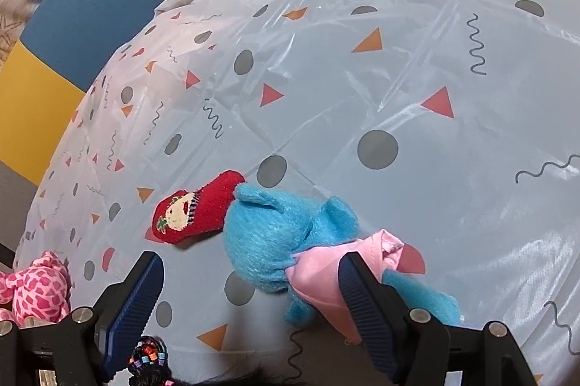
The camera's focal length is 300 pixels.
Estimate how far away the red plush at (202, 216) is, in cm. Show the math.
Physical size ≈ 3.9 cm
Opposite edges: (192, 191), (209, 232)
Apparent size = √((209 − 192)² + (232 − 191)²) = 44 px
Depth = focal length × physical size ÷ apparent size = 300 × 3.9 ÷ 44 = 26.6 cm
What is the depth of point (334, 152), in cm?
22.1
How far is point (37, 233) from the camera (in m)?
0.60
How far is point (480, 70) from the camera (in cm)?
16.2
